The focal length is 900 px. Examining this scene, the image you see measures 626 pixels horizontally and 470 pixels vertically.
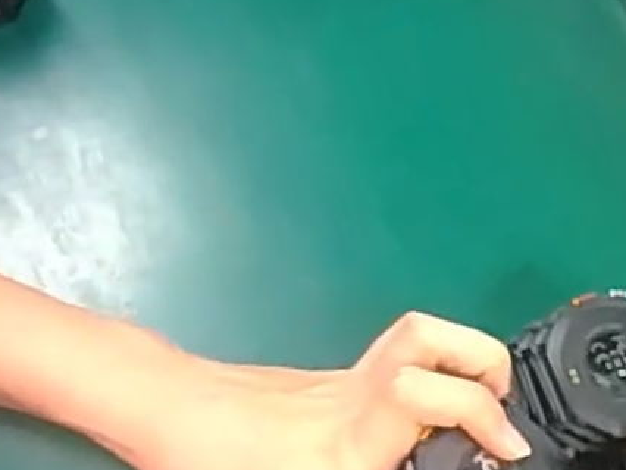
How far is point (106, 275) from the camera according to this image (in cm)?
39.3

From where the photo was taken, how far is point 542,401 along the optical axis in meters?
0.334

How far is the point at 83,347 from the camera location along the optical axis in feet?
1.091

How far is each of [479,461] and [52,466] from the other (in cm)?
18.6

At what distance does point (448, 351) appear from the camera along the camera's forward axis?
0.318 m

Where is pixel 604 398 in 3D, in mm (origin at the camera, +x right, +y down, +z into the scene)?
(100, 56, 324)

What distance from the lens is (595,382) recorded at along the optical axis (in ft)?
1.070

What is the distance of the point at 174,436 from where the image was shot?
0.320 m

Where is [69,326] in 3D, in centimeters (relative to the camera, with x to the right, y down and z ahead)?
(-9.3, 3.5, 33.9)

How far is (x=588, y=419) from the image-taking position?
324mm

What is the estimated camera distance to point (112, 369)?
328mm

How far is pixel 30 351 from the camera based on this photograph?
327mm

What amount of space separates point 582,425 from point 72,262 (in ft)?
0.712

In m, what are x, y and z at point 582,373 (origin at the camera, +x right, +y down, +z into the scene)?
(0.094, 0.048, 0.329)
